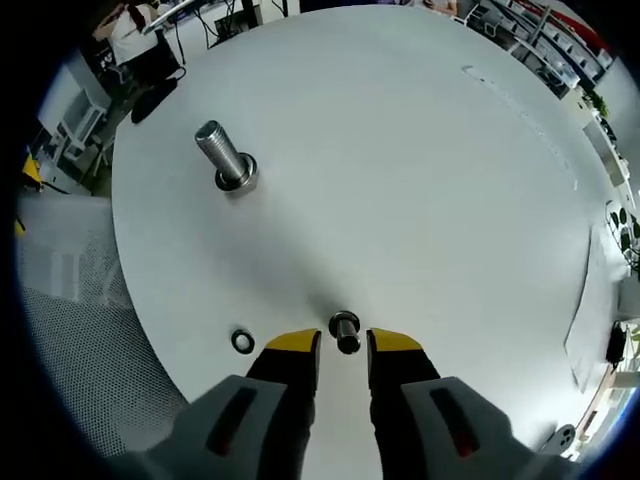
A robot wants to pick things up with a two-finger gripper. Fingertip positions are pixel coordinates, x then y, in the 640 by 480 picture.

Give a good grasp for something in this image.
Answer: [[203, 176], [248, 140]]

